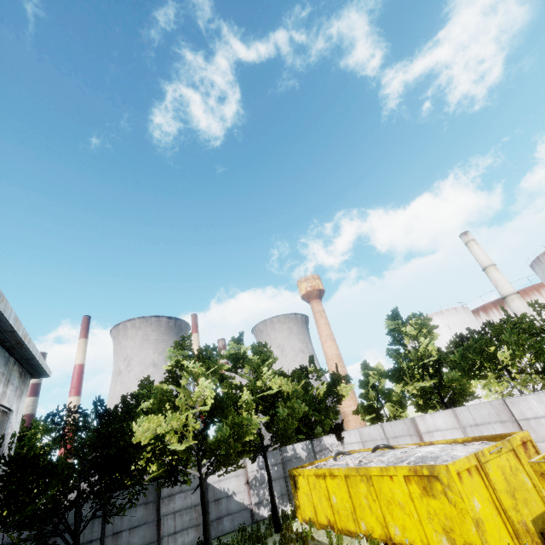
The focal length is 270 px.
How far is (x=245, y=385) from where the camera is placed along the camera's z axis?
60.7 feet

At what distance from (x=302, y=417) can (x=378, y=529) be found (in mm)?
12318

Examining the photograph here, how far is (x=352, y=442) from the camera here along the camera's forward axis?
73.5 feet

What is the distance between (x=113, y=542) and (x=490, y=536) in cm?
1849

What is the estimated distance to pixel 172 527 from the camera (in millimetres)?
16516

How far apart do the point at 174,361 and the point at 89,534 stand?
34.3ft

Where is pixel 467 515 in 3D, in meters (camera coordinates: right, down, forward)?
(5.65, 7.03, 7.88)

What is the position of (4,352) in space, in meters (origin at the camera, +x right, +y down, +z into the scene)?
(-11.23, 3.38, 11.43)

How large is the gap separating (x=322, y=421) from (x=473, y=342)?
1297 centimetres

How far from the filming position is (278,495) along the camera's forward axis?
1950cm

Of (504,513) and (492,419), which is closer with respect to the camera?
(504,513)

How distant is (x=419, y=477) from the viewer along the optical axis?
9312 millimetres

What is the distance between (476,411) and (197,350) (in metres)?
15.3

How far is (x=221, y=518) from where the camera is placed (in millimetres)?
17625

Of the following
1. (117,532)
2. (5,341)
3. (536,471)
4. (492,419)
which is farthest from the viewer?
(117,532)

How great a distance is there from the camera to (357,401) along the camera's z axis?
64.6m

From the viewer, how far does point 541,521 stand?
8602 mm

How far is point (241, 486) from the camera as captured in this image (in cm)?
1894

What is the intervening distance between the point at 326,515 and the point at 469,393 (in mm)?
12236

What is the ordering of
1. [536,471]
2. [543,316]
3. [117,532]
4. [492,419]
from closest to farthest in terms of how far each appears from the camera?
[536,471], [492,419], [117,532], [543,316]

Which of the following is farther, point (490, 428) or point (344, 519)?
point (490, 428)

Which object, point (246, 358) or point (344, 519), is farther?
point (246, 358)

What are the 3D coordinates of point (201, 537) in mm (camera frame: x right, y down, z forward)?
(-4371, 16305, 16750)
